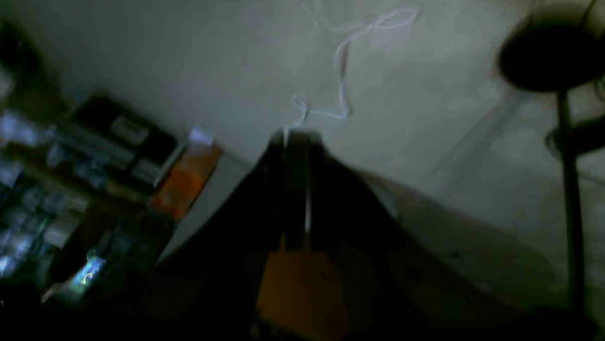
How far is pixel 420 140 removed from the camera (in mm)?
335

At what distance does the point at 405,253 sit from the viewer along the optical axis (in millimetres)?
62

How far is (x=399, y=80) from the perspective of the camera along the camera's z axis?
28.6cm

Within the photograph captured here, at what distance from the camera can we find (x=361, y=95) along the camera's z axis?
0.317m

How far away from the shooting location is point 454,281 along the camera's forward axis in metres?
0.055

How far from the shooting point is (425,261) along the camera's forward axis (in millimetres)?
60

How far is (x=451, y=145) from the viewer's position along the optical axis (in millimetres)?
324

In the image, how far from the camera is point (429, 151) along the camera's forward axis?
0.343m

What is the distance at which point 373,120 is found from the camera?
0.339 m
